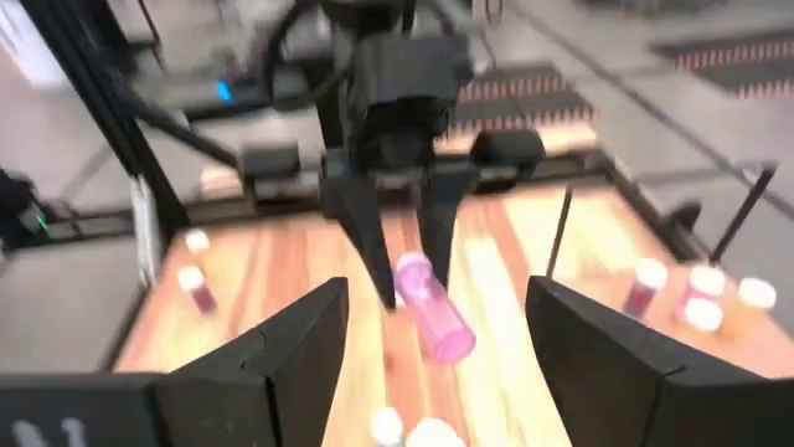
Q: Are my finger tips less than 40 millimetres off from the pink bottle at column 448, row 337? (yes/no)
A: No
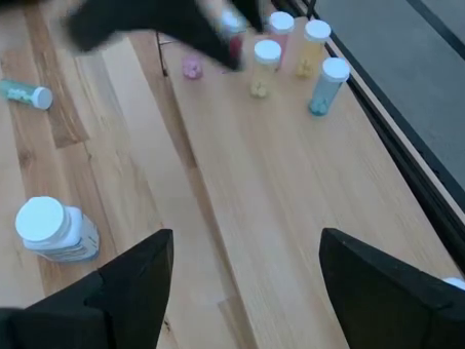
Q: Are my finger tips less than 100 millimetres off from the small teal bottle at column 335, row 68? (yes/no)
A: No
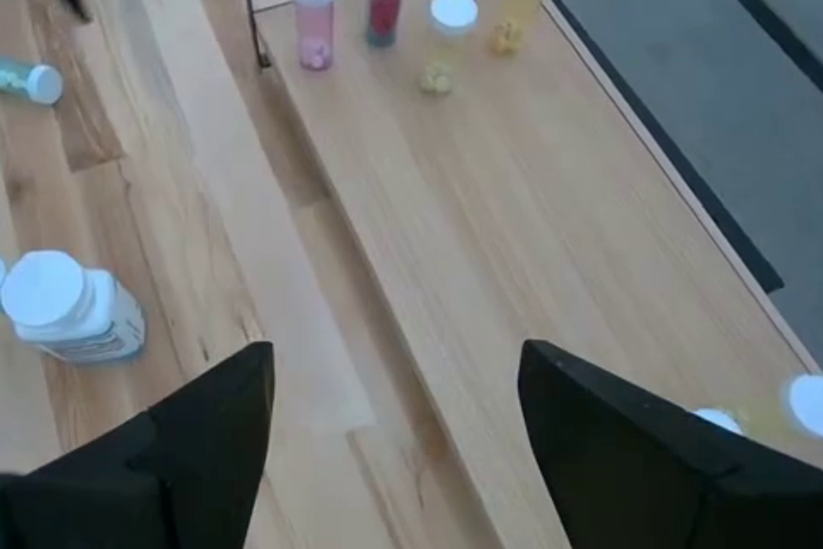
Q: Are my finger tips less than 100 millimetres off from the white bottle at column 72, row 309? (yes/no)
A: No
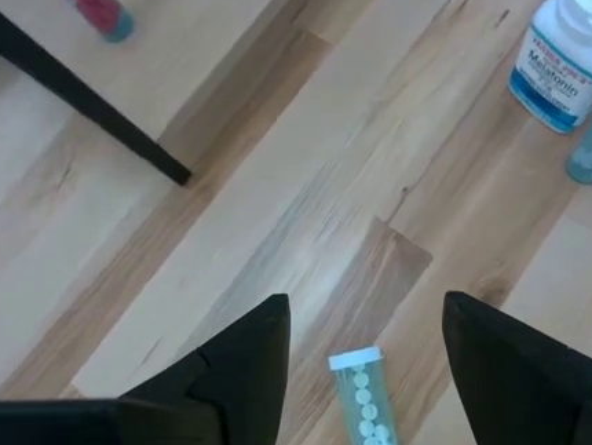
Q: Are my finger tips less than 90 millimetres off from the white bottle at column 591, row 36? (yes/no)
A: No
